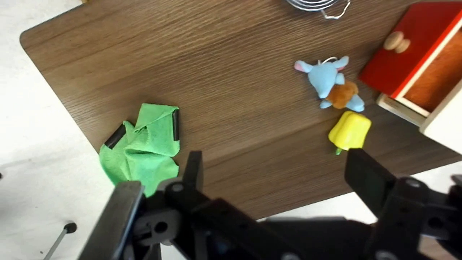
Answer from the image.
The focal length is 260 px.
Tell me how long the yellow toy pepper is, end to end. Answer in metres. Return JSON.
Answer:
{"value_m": 0.075}
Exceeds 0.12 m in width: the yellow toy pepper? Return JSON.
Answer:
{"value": false}
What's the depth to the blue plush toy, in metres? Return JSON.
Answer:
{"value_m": 0.355}
